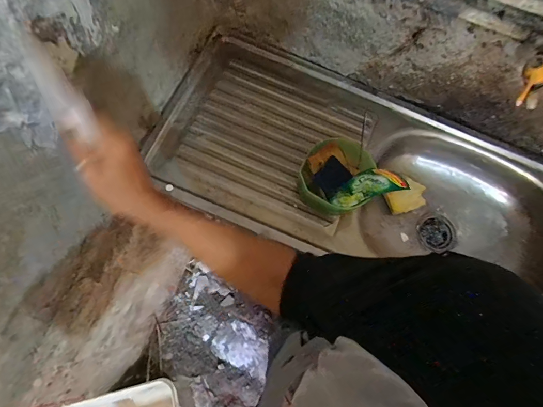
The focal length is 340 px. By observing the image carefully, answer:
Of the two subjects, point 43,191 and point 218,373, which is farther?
point 218,373

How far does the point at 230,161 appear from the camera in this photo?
2.547 feet

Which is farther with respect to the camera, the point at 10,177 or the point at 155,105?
the point at 155,105

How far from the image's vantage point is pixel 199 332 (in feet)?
4.74

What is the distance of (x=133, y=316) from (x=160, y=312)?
29.4 centimetres

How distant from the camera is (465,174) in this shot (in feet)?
2.88

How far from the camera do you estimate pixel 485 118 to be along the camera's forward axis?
810mm

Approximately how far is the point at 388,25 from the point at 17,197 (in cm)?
74.0

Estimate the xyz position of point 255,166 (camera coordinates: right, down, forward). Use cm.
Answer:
(-3.6, -8.3, 77.5)

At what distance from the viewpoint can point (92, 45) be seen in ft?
1.79

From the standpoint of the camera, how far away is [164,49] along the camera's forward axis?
744 millimetres

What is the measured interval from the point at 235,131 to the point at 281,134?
0.11 meters

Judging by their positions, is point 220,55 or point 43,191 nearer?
point 43,191

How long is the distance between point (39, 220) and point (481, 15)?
2.740 feet

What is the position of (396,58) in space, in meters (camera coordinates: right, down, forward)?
(0.283, -0.329, 0.772)

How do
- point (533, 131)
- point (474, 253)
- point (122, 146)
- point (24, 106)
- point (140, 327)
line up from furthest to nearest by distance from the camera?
point (140, 327), point (474, 253), point (533, 131), point (24, 106), point (122, 146)

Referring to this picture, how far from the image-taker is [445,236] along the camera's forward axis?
34.69 inches

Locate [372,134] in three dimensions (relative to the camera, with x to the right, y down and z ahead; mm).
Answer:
(241, -166, 816)

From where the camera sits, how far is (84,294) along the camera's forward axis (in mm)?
790

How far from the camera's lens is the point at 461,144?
0.83m

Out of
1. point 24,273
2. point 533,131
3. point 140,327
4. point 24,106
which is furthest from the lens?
point 140,327

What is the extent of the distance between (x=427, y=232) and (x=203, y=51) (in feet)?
2.37

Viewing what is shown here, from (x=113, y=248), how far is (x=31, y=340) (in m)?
0.24
